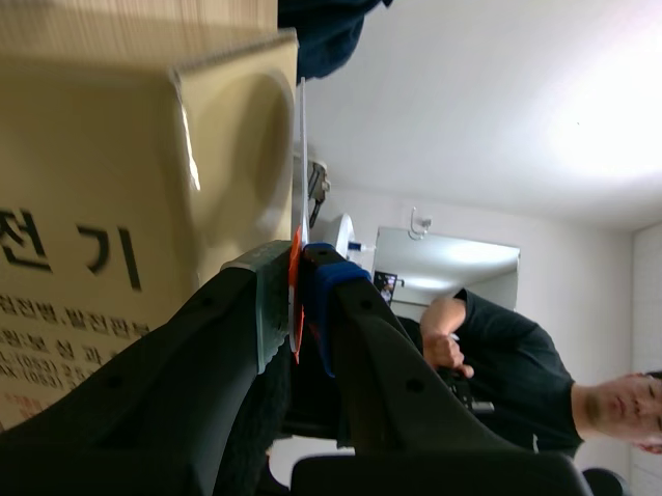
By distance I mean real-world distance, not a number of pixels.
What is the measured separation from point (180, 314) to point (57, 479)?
0.040 m

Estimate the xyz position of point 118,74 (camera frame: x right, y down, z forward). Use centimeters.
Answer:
(-4.5, -3.7, 8.6)

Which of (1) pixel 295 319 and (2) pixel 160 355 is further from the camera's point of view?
(1) pixel 295 319

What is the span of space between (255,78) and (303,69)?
1.763ft

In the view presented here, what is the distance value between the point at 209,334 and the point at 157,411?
0.018 m

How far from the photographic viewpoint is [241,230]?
138 mm

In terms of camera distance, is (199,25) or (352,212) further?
(352,212)

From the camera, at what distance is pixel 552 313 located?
7.565ft

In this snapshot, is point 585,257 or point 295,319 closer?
point 295,319

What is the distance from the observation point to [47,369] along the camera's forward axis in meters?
0.149

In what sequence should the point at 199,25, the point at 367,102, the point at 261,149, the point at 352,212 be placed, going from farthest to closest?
the point at 352,212, the point at 367,102, the point at 199,25, the point at 261,149

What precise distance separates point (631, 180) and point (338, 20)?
1.822m

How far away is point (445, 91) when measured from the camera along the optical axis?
57.75 inches

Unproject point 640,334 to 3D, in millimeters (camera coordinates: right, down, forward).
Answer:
(1689, 473, 2158)

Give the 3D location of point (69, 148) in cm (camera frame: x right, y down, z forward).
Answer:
(-6.2, -2.4, 9.6)

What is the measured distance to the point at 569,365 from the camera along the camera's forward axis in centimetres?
224.4

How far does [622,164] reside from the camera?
1676 mm

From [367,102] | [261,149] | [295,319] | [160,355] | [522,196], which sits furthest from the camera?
[522,196]

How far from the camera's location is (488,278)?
8.671ft

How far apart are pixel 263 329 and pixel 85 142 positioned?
61 mm

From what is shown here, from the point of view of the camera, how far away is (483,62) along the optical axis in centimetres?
128.7

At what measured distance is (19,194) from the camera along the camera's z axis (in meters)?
0.107

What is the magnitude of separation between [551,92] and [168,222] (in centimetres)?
156.6
